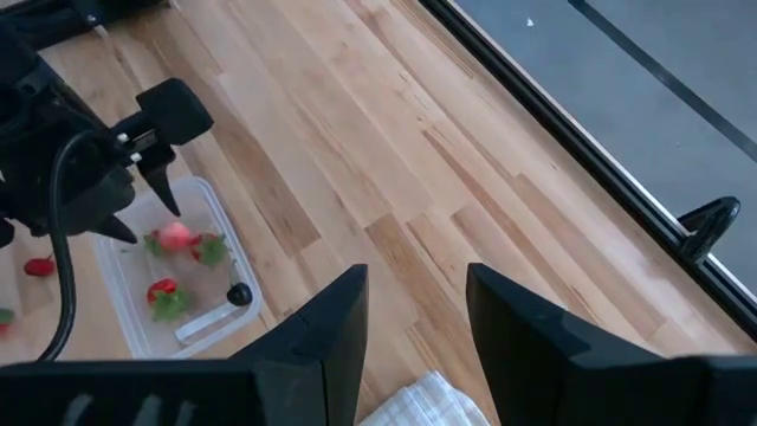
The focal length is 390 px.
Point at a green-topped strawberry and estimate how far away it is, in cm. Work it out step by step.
Location: (208, 249)
Endpoints: (204, 233), (212, 265)
Apparent span = √((212 - 204)² + (265 - 233)²) = 33 px
True span ≈ 3.7 cm
Depth = focal length × true span / apparent span = 390 × 3.7 / 33 = 43.7 cm
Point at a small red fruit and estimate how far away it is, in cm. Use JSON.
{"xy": [40, 266], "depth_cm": 41.0}
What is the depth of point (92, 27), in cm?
54.6
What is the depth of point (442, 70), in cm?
53.9
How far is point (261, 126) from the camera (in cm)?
49.8
